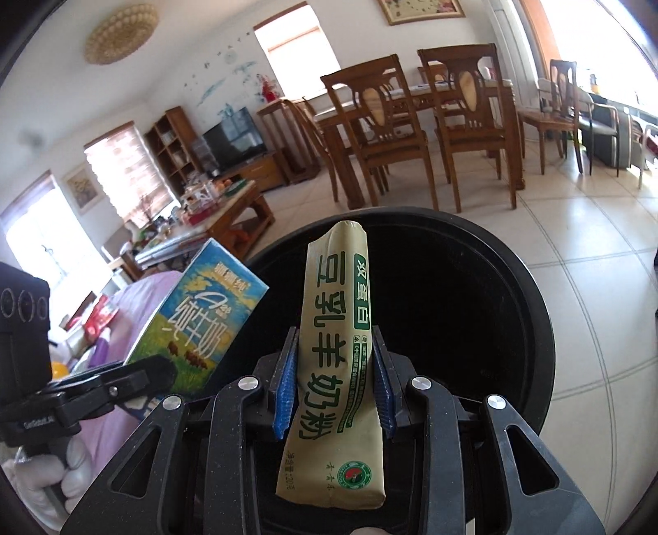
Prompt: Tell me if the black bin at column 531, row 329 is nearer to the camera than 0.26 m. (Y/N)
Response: Y

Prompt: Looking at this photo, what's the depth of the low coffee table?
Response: 1.85 m.

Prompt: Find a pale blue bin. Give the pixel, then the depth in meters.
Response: I can't answer that: there isn't a pale blue bin in the photo.

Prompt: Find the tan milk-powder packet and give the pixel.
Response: column 335, row 354

